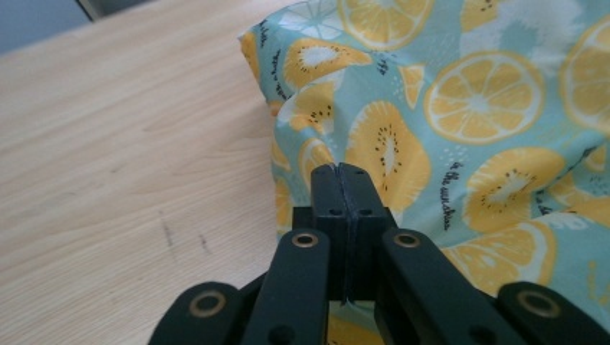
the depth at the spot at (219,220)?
21.8 cm.
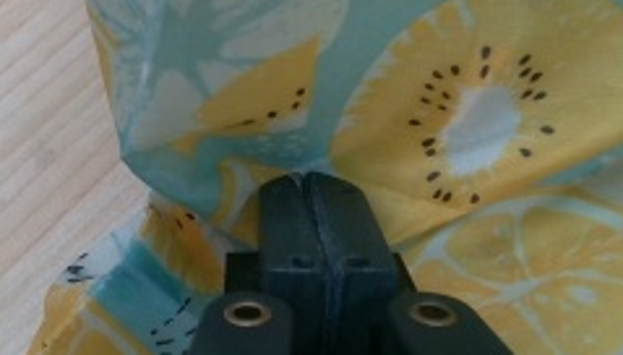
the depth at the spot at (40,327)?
11.1 cm.
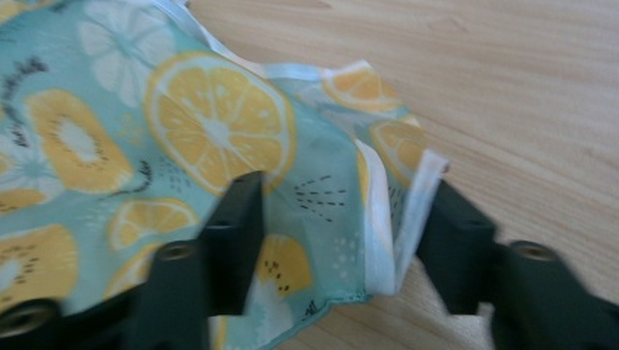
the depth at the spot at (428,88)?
16.3 cm.
